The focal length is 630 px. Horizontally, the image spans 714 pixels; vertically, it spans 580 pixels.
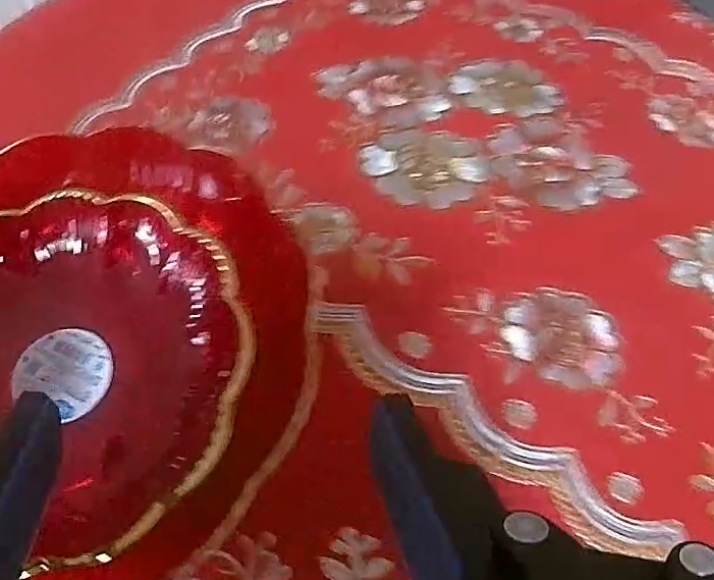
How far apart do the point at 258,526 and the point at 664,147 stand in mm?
261

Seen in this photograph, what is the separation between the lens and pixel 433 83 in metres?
0.323

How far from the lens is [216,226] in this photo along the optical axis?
225 millimetres

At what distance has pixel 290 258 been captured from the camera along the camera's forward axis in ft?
0.661

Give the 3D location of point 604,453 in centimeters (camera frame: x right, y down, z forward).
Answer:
(9.0, 5.8, 20.8)

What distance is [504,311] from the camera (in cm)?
24.3

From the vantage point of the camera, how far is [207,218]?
0.228 m

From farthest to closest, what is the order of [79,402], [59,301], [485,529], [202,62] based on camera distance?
[202,62]
[59,301]
[79,402]
[485,529]

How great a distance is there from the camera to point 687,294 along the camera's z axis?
0.244 m

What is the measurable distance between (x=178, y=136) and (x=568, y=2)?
0.888 feet

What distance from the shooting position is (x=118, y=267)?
24.3 cm

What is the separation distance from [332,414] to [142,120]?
0.651 ft

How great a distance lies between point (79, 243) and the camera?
0.245 metres

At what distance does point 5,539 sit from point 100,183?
19.2 cm

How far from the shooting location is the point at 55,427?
10.5 centimetres

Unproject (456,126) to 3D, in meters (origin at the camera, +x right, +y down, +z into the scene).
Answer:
(0.052, -0.079, 0.304)

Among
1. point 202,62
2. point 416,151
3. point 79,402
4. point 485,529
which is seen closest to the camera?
point 485,529

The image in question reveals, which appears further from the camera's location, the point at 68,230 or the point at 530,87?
the point at 530,87

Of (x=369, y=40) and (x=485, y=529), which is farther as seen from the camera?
(x=369, y=40)

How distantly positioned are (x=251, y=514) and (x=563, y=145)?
0.722ft

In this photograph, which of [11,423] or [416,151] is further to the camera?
[416,151]

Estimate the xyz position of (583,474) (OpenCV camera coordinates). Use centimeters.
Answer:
(8.1, 6.4, 20.5)

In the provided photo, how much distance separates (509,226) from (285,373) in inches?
5.16
